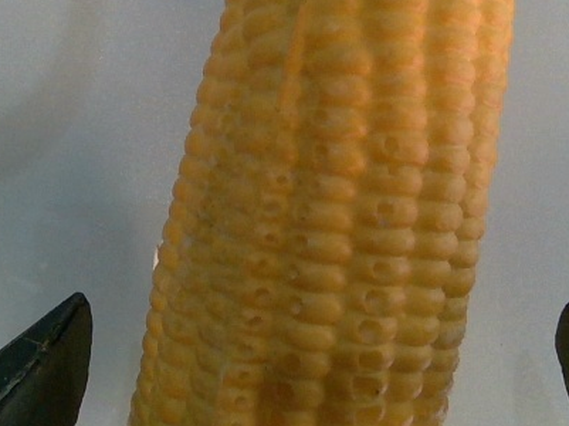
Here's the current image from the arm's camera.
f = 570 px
sideways + vertical offset from gripper axis to the corn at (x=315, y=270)
[centimetres] Tell me briefly.
Answer:
0.3 centimeters left and 2.6 centimeters up should do it.
